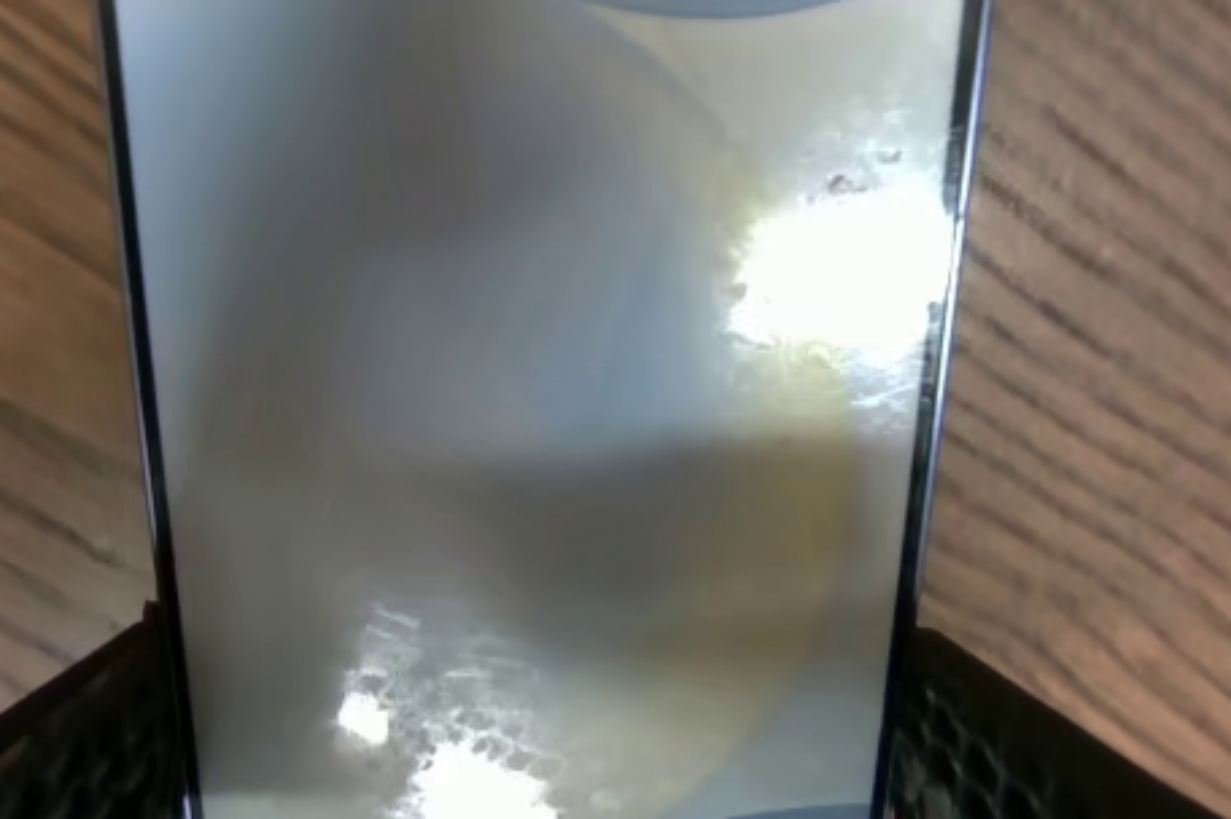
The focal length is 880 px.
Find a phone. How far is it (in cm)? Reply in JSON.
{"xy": [542, 119], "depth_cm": 7.4}
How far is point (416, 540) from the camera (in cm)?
8.4
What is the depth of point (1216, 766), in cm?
10.3
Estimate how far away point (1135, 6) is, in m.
0.082
